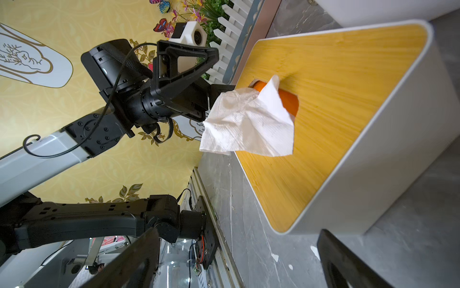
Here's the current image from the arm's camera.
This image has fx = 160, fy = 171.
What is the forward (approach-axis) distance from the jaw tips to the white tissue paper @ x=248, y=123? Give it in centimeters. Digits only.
5.9
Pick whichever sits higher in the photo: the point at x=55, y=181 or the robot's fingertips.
the point at x=55, y=181
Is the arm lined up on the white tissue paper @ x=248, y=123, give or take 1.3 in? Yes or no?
no
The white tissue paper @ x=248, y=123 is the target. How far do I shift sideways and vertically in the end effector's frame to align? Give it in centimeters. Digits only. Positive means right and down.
(1.0, -4.4)
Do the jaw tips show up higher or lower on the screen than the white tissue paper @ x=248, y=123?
lower
